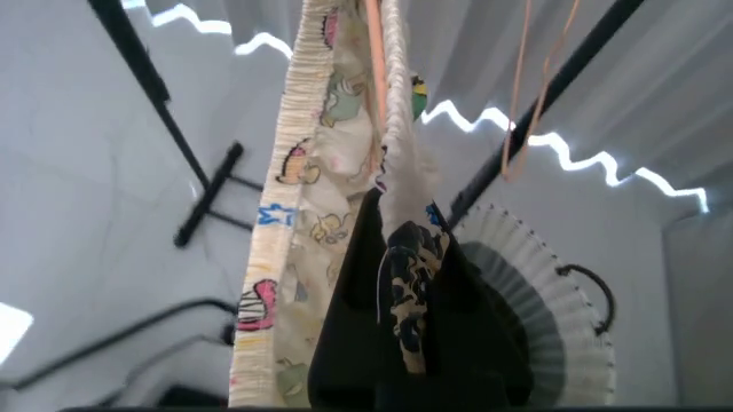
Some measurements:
Estimate the real-world distance between the surface at (701, 117) and the surface at (675, 175).
=> about 31.0 cm
Estimate the distance from the camera to the surface at (165, 147).
=> about 129.8 cm
camera distance: the surface at (675, 175) less than the surface at (701, 117)?
=> nope
Next: the surface at (64, 93) or the surface at (545, 365), which is closer to the camera?
=> the surface at (545, 365)
Give the 3D distance separating the surface at (545, 365) and the surface at (165, 147).
=> about 135.2 cm
From this vantage point, how far off is the surface at (706, 372)?
=> about 116.3 cm
